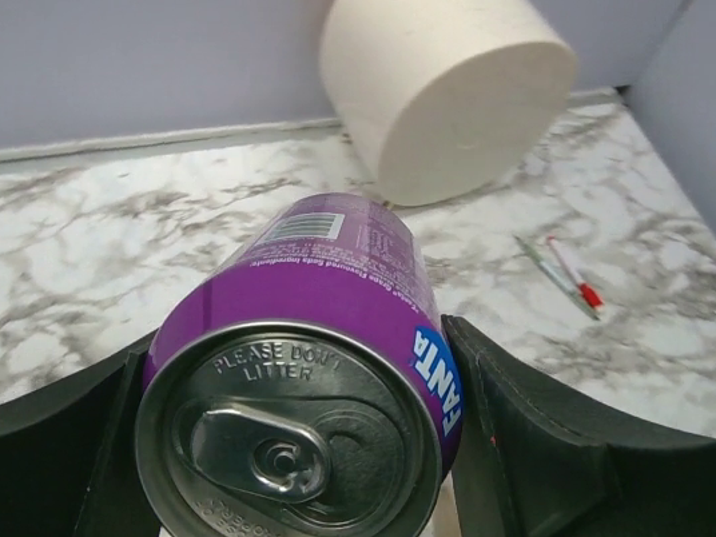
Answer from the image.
Query: Who's farther from the camera here, the point at (468, 446) or the point at (683, 46)?
Result: The point at (683, 46)
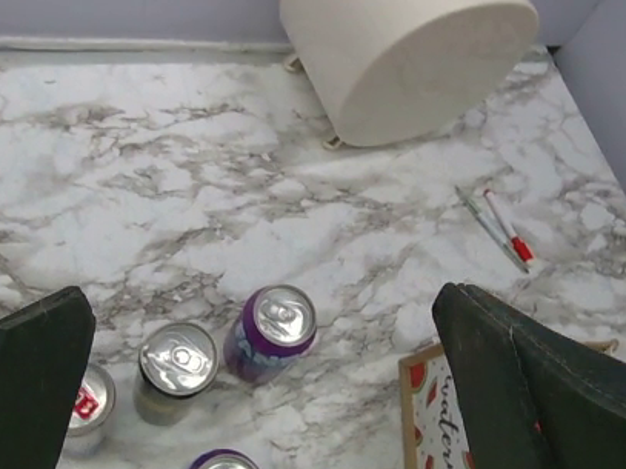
Query: Who's farther from the camera here, the point at (257, 426) or the point at (403, 269)?
Result: The point at (403, 269)
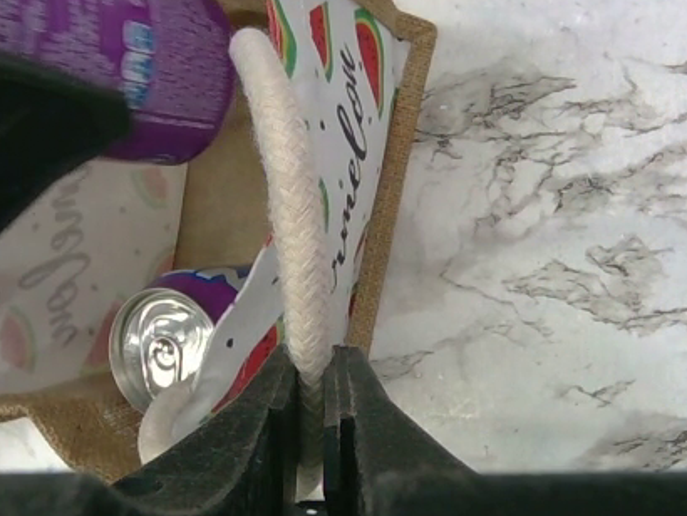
Query: Who's farther from the camera here, the point at (436, 429) or the point at (285, 396)?
Result: The point at (436, 429)
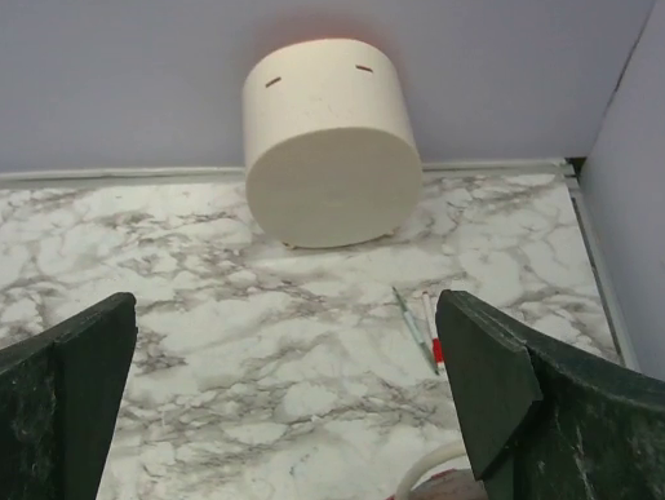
Query: Who's farther from the camera here, the point at (252, 344) or the point at (204, 233)?
Result: The point at (204, 233)
